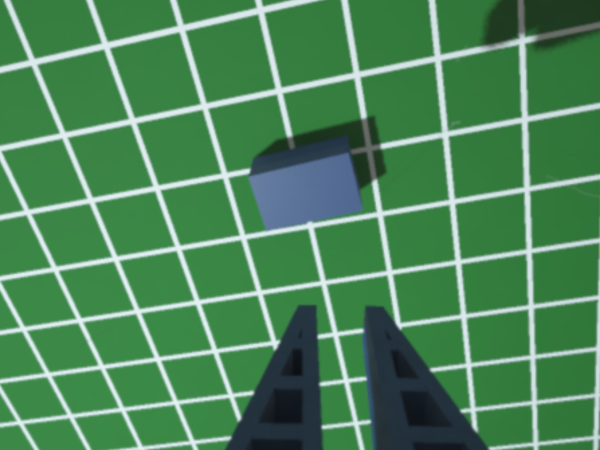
Distance of the spot at pixel (545, 328) from camera < 0.4 m? Write 1 for yes and 0 for no.
1

Distance between the block located at (306, 184) and the spot at pixel (51, 22) please
about 0.10 m

What's the depth to the spot at pixel (355, 2)?
about 0.20 m

i need the depth for the spot at pixel (243, 69)
about 0.21 m

